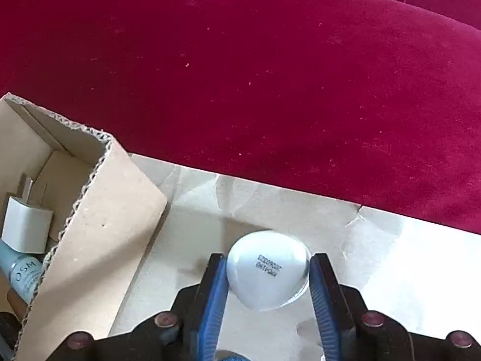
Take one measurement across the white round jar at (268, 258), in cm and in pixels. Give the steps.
Actual size ≈ 3.4 cm
Endpoints: (260, 311), (273, 230)
Size in pixels = √((273 - 260)² + (311 - 230)²) = 82 px
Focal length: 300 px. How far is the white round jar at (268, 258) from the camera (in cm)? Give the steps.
Depth = focal length · actual size / size in pixels = 300 · 3.4 / 82 = 12.4 cm
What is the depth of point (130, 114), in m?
0.19
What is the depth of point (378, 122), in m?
0.18
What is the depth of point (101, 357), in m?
0.06
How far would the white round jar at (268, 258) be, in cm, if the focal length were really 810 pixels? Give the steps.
Depth = focal length · actual size / size in pixels = 810 · 3.4 / 82 = 33.6 cm
